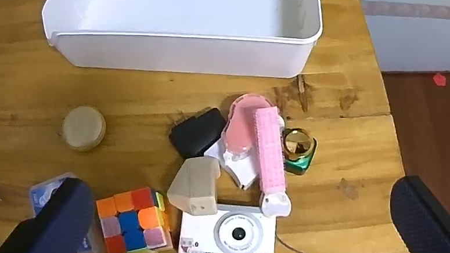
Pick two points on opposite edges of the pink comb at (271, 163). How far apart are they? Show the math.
Physical size ≈ 9.9 cm
Endpoints: (267, 107), (276, 215)
Size in pixels = √((276 - 267)² + (215 - 107)²) = 108 px
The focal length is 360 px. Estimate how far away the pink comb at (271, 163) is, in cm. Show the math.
Depth = focal length × physical size / size in pixels = 360 × 9.9 / 108 = 33.0 cm
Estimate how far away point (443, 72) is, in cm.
116.4
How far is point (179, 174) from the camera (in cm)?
32.2
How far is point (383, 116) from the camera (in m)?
0.383
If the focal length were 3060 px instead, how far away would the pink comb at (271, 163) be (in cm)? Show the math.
Depth = focal length × physical size / size in pixels = 3060 × 9.9 / 108 = 280.5 cm
